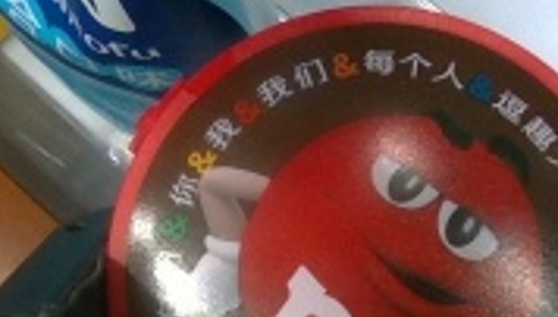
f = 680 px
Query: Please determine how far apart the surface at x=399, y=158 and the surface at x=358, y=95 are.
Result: approximately 0.9 centimeters
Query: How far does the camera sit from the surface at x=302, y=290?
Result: approximately 8.3 centimeters
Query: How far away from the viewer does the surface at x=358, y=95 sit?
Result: approximately 8.3 centimeters
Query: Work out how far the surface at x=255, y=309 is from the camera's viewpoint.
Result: approximately 8.3 centimeters
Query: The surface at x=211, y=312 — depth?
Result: approximately 8.3 centimeters
